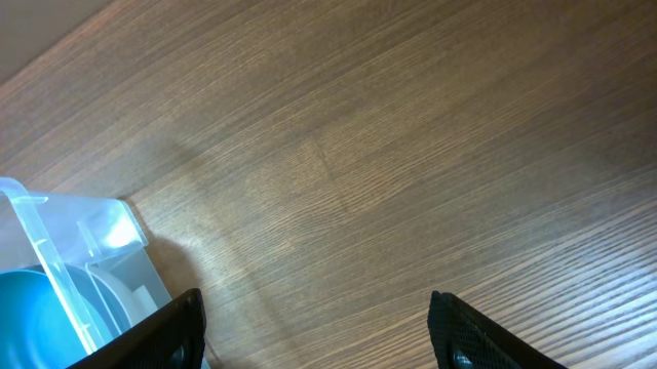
To be level with the container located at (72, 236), the gripper must still advance seven inches.
The lateral correction needed for the container is to the left.
